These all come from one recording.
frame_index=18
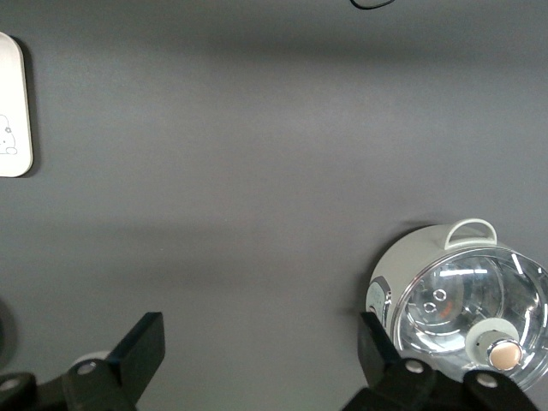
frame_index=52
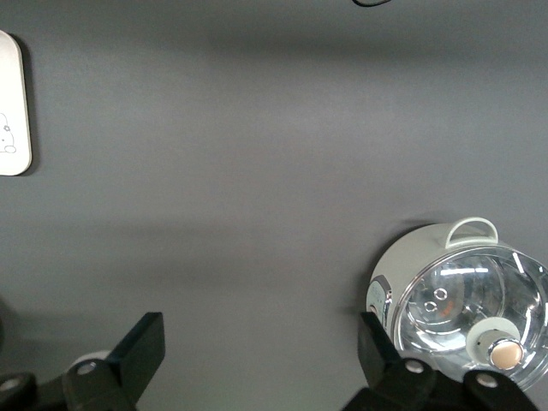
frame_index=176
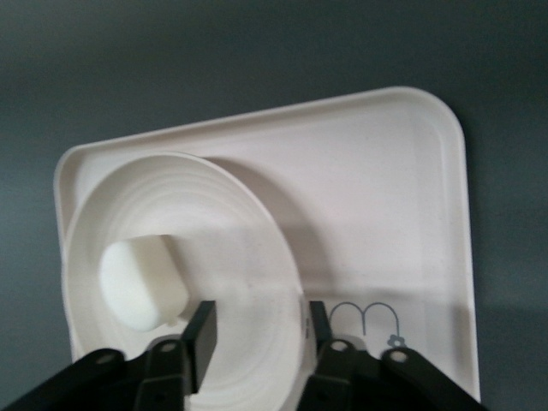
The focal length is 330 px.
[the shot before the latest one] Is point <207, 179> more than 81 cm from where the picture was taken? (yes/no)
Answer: No
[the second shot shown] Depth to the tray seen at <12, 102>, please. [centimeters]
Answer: 51.6 cm
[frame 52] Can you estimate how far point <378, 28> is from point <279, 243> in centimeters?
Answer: 36.6 cm
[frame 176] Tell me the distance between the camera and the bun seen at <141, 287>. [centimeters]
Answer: 20.3 cm
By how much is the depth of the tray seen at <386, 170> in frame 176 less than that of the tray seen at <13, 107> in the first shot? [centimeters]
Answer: 33.8 cm
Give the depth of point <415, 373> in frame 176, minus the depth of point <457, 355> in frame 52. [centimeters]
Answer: -38.4 cm
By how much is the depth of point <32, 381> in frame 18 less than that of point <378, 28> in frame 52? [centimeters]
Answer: 38.8 cm
